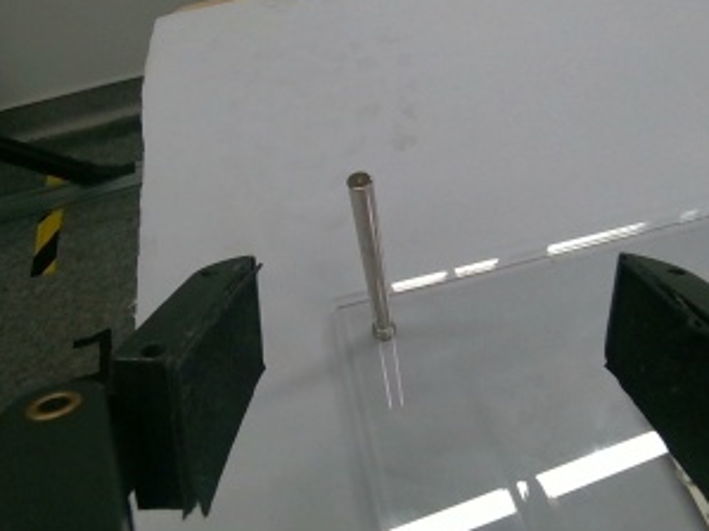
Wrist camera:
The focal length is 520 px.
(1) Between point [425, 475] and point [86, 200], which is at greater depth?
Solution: point [86, 200]
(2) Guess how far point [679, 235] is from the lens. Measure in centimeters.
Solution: 18.6 centimetres
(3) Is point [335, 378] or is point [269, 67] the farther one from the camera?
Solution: point [269, 67]
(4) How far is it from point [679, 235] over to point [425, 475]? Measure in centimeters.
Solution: 13.0 centimetres
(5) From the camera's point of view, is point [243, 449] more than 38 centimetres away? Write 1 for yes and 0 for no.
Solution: 0
